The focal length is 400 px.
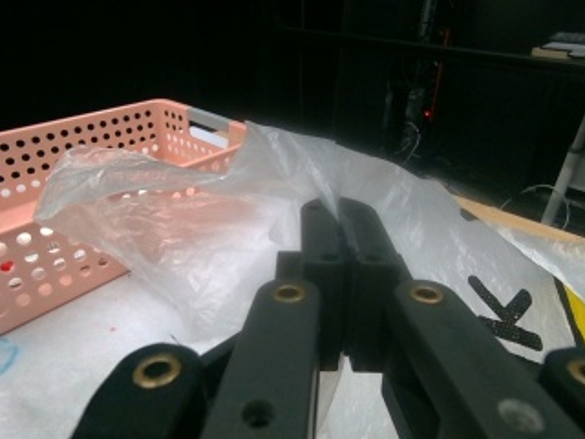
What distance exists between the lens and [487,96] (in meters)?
1.650

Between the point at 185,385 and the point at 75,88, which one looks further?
the point at 75,88

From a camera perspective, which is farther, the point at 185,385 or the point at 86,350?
the point at 86,350

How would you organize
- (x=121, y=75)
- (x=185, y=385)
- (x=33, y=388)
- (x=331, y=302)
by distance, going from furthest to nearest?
(x=121, y=75)
(x=33, y=388)
(x=331, y=302)
(x=185, y=385)

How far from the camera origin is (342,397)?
0.237 metres

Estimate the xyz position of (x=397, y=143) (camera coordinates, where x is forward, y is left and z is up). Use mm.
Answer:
(1894, -505, 364)

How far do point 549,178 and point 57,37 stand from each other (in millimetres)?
1673

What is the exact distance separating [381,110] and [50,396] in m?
1.613

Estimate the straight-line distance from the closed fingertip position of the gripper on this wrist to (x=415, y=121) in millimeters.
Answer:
1921

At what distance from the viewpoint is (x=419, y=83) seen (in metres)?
1.836

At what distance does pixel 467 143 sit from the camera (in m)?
1.792

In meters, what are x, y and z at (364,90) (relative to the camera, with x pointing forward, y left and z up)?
(1.531, -0.280, 0.499)

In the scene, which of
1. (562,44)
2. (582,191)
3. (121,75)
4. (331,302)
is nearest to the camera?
(331,302)

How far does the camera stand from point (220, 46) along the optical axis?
4.633ft

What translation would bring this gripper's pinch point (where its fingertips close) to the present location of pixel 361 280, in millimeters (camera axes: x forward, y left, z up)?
(-34, -2, -6)

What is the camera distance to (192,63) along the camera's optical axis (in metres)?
1.370

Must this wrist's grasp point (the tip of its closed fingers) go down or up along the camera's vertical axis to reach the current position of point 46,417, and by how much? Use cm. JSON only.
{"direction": "down", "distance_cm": 11.0}

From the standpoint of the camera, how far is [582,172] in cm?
139.1

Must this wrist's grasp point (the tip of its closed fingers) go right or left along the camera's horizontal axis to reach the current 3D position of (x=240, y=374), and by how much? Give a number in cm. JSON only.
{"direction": "left", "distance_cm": 1.9}

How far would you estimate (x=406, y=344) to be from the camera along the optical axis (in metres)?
0.065

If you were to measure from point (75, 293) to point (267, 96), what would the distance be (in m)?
1.298

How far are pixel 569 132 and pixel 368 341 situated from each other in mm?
1661

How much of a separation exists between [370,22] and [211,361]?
5.112 ft

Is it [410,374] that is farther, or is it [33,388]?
[33,388]

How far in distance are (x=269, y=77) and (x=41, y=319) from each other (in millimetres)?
1323

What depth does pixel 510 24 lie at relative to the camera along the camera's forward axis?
1617 mm

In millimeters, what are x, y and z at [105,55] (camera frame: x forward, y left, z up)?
(1131, 529, 463)
